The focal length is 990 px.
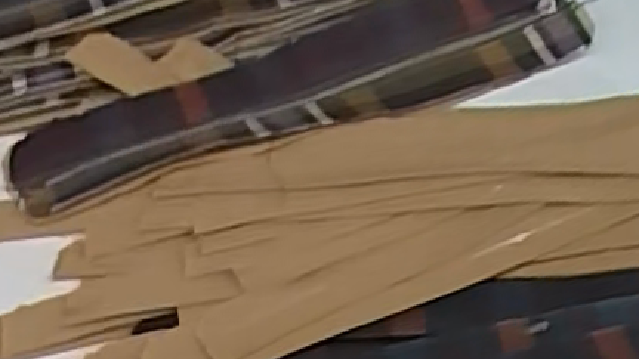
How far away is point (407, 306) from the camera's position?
0.33 metres

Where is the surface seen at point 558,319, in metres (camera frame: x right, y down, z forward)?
(0.077, 0.045, 0.311)

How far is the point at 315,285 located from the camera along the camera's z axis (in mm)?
329

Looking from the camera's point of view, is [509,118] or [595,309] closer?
[595,309]

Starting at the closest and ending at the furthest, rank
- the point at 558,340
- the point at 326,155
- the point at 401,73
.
the point at 558,340, the point at 326,155, the point at 401,73

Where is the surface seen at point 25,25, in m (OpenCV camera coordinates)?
(-0.131, -0.069, 0.459)

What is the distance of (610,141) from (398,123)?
0.278ft

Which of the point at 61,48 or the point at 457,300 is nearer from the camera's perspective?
the point at 457,300

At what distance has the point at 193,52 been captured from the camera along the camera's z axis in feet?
1.48

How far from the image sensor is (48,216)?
0.38 m

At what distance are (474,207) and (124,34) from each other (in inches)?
7.45

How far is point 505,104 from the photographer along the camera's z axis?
43.1 centimetres

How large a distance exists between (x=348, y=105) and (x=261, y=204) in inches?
2.84

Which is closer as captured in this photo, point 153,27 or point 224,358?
point 224,358

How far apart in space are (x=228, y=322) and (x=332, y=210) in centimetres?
6.3

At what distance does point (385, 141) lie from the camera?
15.37 inches

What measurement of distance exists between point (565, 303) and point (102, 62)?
0.766ft

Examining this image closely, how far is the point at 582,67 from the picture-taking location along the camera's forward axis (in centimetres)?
44.9

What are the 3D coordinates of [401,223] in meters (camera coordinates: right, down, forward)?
(0.029, 0.016, 0.350)

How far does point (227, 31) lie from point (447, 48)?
10.1cm

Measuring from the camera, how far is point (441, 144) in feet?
1.26

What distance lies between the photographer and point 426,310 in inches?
12.72

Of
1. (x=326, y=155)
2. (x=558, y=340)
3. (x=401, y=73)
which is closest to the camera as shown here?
(x=558, y=340)
